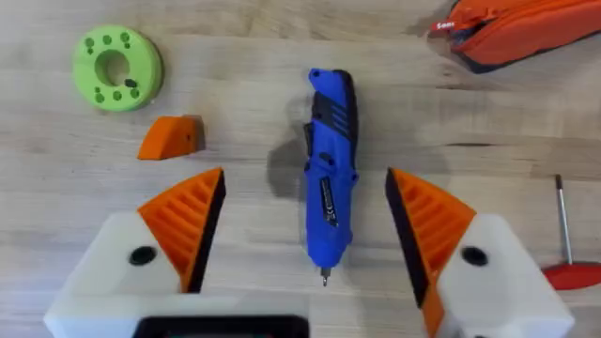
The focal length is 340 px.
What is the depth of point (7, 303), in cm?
41.1
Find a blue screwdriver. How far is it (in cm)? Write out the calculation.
Location: (332, 127)
Opposite edges: (331, 70), (331, 270)
Span in pixels = 270 - 70 = 200 px
Physical span ≈ 20.2 cm
Depth = focal length · physical span / span in pixels = 340 · 20.2 / 200 = 34.3 cm
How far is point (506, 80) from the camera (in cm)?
36.1
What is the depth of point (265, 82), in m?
0.371
